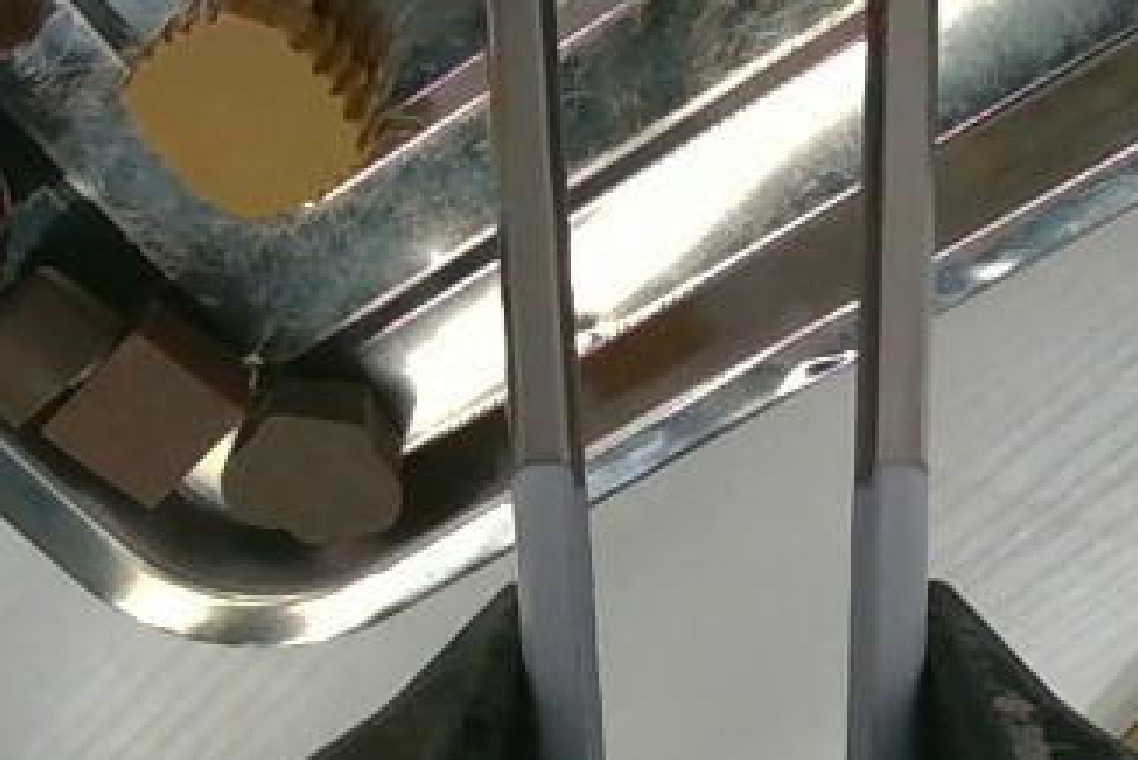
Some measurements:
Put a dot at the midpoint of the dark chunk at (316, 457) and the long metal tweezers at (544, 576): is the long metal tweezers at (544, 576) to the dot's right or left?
Right

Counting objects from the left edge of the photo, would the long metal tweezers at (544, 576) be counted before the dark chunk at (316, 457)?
No

